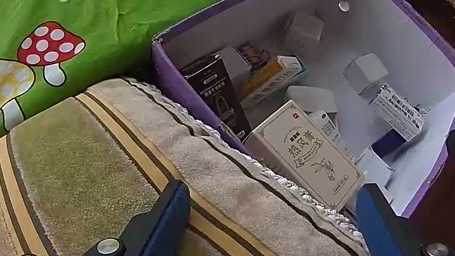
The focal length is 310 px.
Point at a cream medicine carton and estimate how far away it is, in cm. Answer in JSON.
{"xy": [306, 154], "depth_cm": 25.0}
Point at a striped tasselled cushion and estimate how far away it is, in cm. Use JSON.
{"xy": [234, 234], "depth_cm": 10.9}
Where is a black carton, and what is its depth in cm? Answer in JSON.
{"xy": [217, 88], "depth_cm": 26.0}
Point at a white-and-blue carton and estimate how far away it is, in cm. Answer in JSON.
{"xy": [397, 114], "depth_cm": 37.7}
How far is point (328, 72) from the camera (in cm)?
41.6
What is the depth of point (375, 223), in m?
0.09
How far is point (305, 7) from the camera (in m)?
0.43
